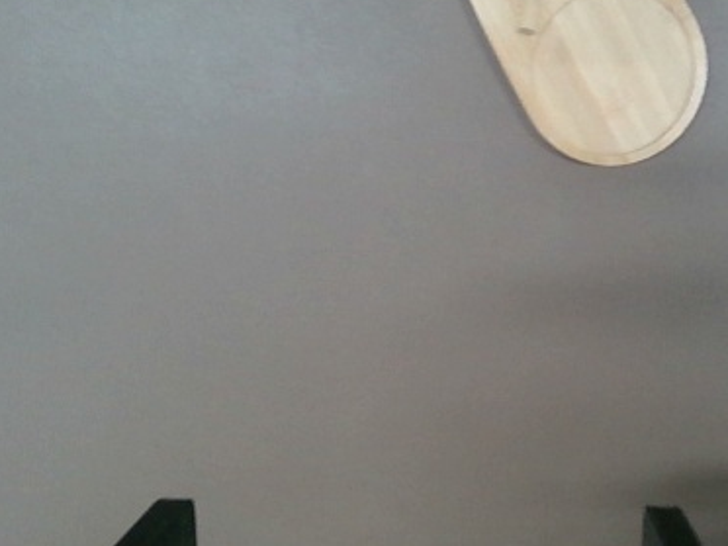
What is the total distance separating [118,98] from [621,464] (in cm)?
49.2

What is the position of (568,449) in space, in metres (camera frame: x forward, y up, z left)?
(0.616, -0.147, -0.170)

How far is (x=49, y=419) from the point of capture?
65.9 cm

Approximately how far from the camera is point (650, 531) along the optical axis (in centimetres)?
14.0

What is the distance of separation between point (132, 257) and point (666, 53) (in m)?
0.435

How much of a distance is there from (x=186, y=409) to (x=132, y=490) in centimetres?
8.8

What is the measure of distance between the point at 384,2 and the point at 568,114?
0.517 ft

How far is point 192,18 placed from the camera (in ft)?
1.875

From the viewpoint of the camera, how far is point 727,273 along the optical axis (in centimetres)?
56.7

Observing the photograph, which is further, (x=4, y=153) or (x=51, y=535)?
(x=51, y=535)

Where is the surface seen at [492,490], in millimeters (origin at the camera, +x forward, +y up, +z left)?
(631, -183, -108)

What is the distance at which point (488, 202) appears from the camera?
57.7cm

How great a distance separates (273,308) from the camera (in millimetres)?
616

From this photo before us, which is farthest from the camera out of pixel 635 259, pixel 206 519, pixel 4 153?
pixel 206 519

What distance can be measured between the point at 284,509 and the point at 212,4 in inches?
16.02

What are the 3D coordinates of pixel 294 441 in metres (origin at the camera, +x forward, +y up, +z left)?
(0.640, -0.139, 0.055)

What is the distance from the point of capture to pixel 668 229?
22.26 inches

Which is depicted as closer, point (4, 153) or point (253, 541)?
point (4, 153)

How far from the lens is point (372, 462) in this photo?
637 mm

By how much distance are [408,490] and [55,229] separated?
34.9 cm

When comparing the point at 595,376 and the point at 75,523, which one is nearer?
the point at 595,376

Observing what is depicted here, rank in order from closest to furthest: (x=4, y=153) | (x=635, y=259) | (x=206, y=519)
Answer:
(x=635, y=259), (x=4, y=153), (x=206, y=519)

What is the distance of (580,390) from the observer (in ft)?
1.978
